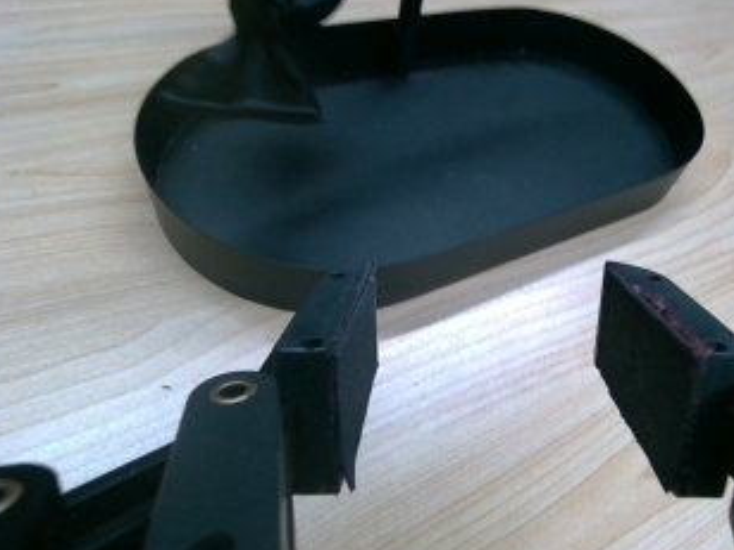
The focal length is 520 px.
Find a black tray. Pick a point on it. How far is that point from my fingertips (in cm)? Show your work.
Where the fingertips would meet: pixel (482, 308), depth: about 11.4 cm
Black tray: pixel (489, 146), depth: about 28.4 cm
Ahead = object depth - fingertip depth = 28.4 - 11.4 = 17.0 cm
Right of the fingertips: about 1.8 cm
Down from the fingertips: about -7.8 cm
Total distance = sqrt(ahead^2 + right^2 + down^2) = sqrt(17.0^2 + 1.8^2 + (-7.8)^2) = 18.8 cm
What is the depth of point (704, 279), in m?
0.258
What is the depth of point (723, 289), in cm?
25.6
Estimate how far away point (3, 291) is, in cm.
18.3
